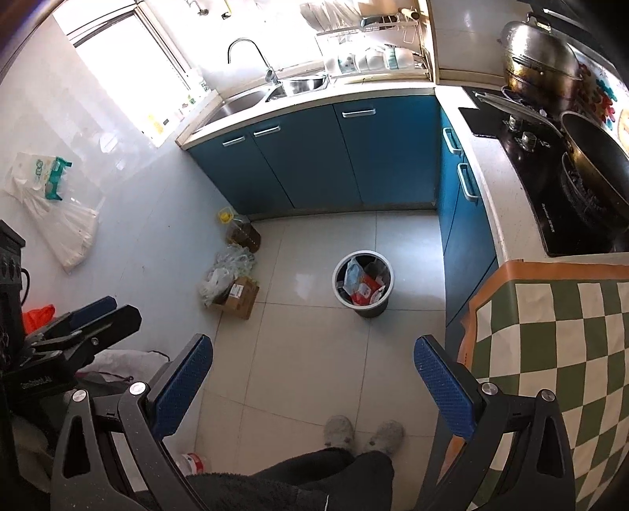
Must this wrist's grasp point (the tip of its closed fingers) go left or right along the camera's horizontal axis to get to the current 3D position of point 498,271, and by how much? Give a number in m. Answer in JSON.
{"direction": "right", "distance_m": 0.327}

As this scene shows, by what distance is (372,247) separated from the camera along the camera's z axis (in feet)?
4.315

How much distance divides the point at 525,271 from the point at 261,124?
108.9cm

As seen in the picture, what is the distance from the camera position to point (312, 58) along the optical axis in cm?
100.9

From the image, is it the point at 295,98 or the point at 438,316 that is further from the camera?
the point at 438,316

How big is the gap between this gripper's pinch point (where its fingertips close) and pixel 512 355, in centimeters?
35.1

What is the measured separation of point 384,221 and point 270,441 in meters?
1.337

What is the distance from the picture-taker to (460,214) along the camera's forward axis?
0.680m

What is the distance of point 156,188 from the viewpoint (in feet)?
3.218

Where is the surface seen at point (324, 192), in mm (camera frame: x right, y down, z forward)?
(63, -410, 1310)

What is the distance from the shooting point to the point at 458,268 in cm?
74.1

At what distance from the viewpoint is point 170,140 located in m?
1.020

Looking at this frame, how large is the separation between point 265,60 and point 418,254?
4.512ft

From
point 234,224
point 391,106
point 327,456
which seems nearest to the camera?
point 327,456

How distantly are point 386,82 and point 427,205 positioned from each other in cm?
72.3

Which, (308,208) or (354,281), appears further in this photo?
(308,208)

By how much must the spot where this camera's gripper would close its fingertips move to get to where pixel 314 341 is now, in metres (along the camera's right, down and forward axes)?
(0.004, 0.327, 1.060)

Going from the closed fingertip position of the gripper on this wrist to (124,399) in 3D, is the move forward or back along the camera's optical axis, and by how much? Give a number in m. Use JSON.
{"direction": "back", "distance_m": 0.070}

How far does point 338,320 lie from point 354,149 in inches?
31.85

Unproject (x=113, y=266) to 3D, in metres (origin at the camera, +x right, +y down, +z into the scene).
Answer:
(-0.828, -0.005, 0.783)

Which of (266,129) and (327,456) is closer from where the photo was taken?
(327,456)

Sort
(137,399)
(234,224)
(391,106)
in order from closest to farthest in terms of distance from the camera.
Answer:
1. (137,399)
2. (391,106)
3. (234,224)

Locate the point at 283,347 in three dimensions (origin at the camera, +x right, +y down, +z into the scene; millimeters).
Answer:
(-152, 411, 1223)

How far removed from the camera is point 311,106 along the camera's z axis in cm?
85.0

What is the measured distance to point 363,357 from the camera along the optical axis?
1.075 m

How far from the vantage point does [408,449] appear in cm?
80.7

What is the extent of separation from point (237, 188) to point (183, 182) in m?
0.341
